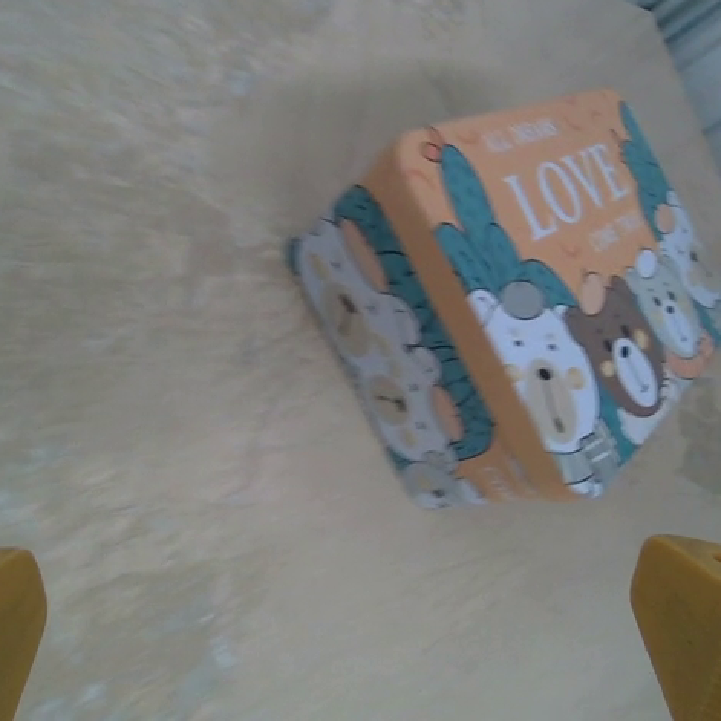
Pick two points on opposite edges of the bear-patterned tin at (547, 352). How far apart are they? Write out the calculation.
True size ≈ 12.6 cm
Edge pixels: (431, 128), (612, 478)
Size in the image = √((612 − 431)² + (478 − 128)²) = 394 px
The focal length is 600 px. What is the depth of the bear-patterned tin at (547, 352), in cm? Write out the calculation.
Distance from the camera = focal length × true size ÷ size in the image = 600 × 12.6 ÷ 394 = 19.2 cm
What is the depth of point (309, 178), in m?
0.26
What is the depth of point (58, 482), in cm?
16.9
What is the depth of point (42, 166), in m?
0.19
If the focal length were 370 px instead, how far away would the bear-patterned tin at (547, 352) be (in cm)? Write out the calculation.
Distance from the camera = focal length × true size ÷ size in the image = 370 × 12.6 ÷ 394 = 11.8 cm
